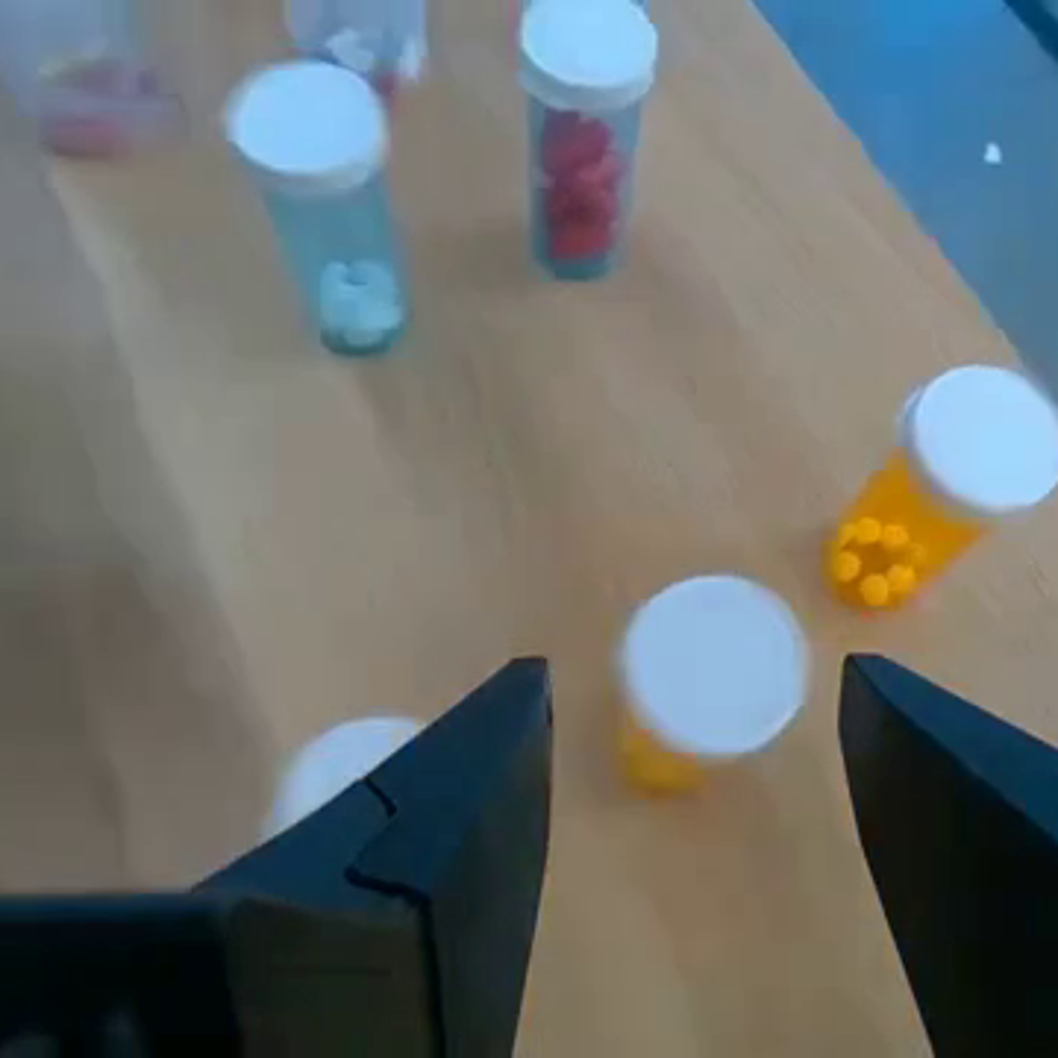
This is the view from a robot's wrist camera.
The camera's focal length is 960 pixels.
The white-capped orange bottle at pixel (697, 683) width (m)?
Maybe 0.028 m.

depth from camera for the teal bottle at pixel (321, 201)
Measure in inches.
I'd say 6.7 in.

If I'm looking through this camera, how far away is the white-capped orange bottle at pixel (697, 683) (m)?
Roughly 0.134 m.

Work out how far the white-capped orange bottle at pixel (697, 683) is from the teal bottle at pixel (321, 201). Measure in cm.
10.9 cm

